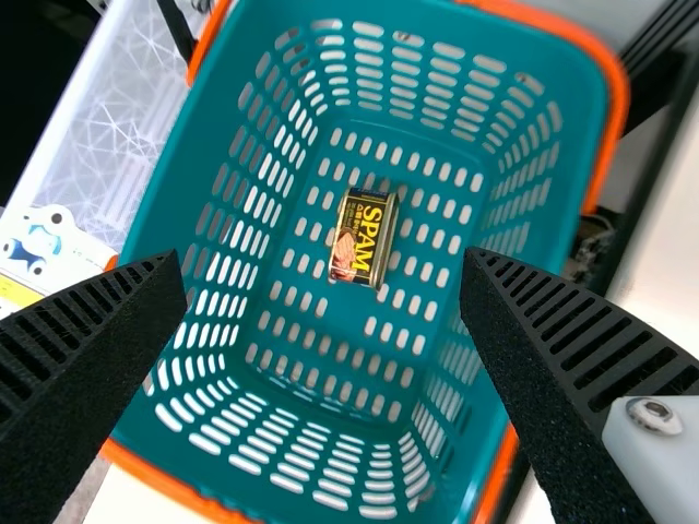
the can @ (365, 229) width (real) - 5.7 centimeters
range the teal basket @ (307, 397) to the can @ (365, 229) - 18.7 centimeters
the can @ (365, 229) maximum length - 9.1 centimeters
